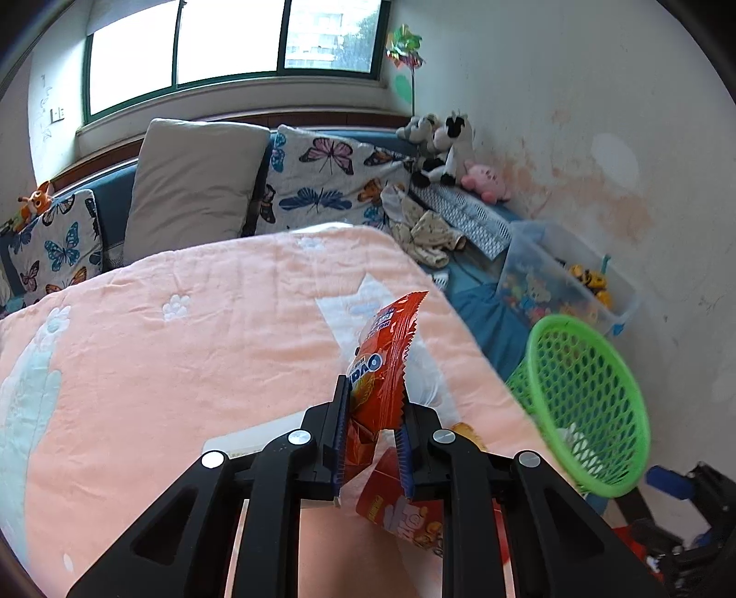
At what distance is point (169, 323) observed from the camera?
0.275m

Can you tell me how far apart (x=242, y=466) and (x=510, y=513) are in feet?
0.264

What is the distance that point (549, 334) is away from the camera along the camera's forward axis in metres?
0.346

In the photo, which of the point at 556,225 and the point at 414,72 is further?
the point at 414,72

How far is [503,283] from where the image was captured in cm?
83.3

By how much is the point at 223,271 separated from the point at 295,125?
1.178 metres

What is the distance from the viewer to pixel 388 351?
10.6 centimetres

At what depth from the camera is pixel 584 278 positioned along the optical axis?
619 millimetres

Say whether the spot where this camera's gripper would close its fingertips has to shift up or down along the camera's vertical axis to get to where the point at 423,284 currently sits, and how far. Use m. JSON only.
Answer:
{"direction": "up", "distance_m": 0.073}

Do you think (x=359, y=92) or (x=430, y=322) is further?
(x=359, y=92)

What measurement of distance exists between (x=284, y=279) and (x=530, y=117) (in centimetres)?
109.3

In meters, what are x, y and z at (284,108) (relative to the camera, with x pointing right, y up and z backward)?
(-0.461, 1.144, -1.237)

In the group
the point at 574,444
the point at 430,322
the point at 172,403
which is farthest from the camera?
the point at 574,444

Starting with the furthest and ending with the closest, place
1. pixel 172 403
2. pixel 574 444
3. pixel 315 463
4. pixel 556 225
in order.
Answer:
pixel 556 225
pixel 574 444
pixel 172 403
pixel 315 463

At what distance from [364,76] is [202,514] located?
217.6cm

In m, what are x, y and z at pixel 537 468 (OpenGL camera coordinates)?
(0.048, -0.044, -0.060)

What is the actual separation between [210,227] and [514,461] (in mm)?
1006

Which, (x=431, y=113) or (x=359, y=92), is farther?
(x=359, y=92)

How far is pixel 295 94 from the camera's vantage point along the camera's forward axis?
1297 mm

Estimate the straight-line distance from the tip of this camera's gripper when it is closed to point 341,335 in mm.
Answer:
171

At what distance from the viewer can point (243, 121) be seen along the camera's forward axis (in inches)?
40.69

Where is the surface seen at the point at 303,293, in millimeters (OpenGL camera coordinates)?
(-77, 24, -337)

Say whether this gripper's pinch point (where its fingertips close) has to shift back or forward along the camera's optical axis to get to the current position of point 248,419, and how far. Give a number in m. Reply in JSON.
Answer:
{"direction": "forward", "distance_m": 0.086}

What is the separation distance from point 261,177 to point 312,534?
1110 mm

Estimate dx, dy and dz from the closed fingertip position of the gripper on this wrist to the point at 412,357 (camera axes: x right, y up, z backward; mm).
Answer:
(47, -11, -157)

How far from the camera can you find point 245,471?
7.0 cm

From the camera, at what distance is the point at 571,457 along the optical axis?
0.622ft
